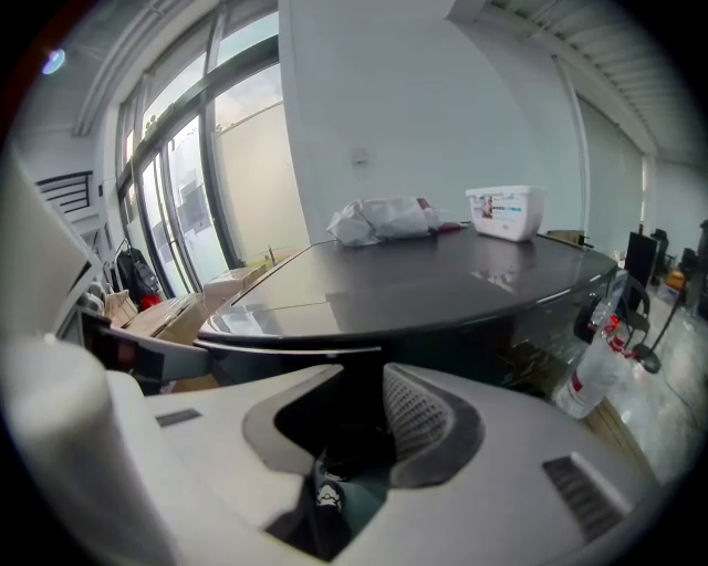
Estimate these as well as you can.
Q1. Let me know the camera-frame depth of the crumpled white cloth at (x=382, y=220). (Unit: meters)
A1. 0.350 meters

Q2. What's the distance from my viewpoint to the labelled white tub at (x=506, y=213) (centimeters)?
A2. 22.8 centimeters

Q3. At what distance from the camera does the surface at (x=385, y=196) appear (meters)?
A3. 0.875 meters

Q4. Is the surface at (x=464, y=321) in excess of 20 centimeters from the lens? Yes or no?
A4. no

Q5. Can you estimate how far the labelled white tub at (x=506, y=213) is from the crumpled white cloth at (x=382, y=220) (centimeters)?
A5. 24.4 centimeters

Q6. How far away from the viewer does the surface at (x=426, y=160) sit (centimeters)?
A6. 78.2 centimeters

